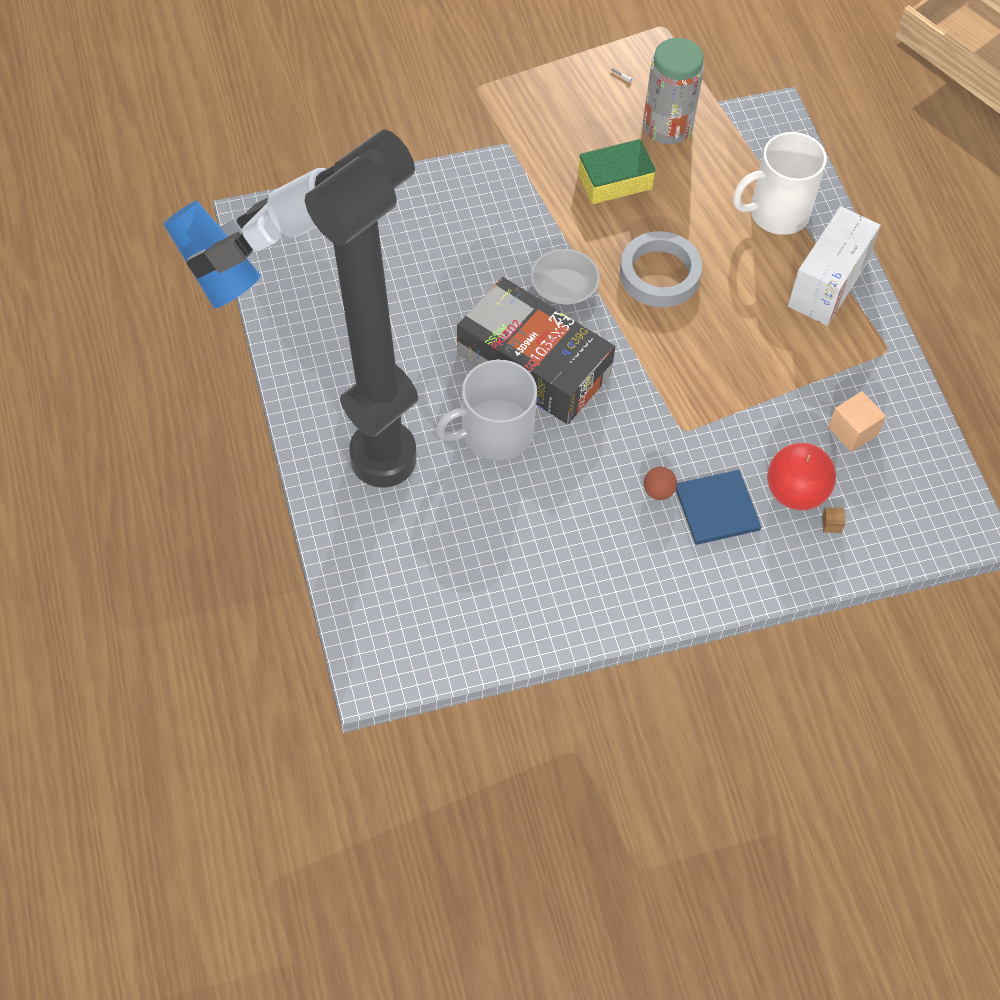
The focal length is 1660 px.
From where this photo was taken, how far away is the sponge at (616, 171) (feet)? A rough figure will do. Number only.
=> 7
So how far away from us is the ball at (660, 483) in this picture (feet)? A rough figure will do. Number only.
=> 6
If I'm looking through this camera, how far away is the tile at (717, 507) (feet)? A rough figure will do. Number only.
=> 6
